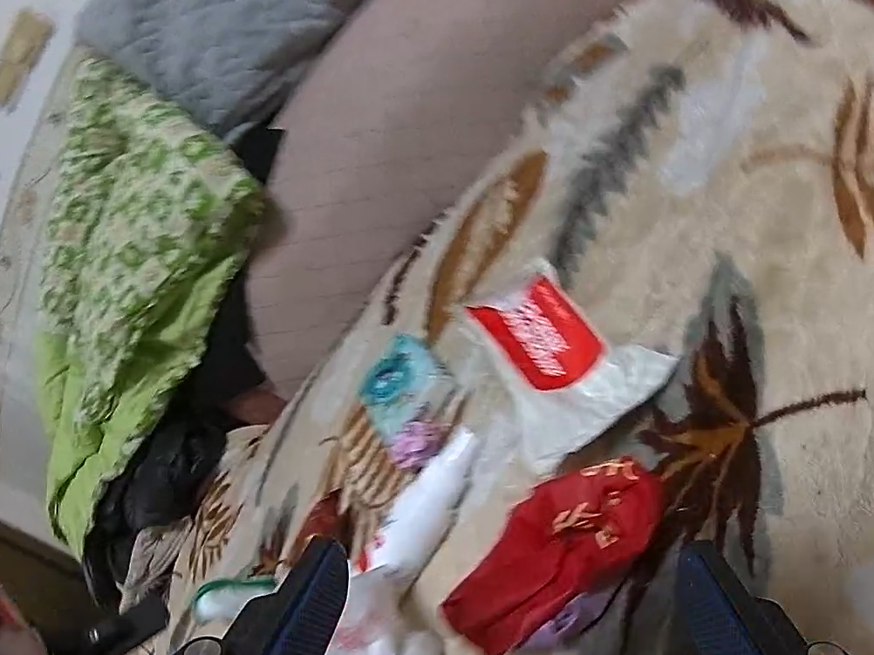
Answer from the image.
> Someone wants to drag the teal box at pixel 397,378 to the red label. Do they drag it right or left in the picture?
right
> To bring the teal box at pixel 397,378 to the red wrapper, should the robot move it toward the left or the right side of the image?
right
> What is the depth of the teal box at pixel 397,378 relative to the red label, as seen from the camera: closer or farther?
farther
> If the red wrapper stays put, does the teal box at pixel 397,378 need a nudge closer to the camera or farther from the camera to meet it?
closer
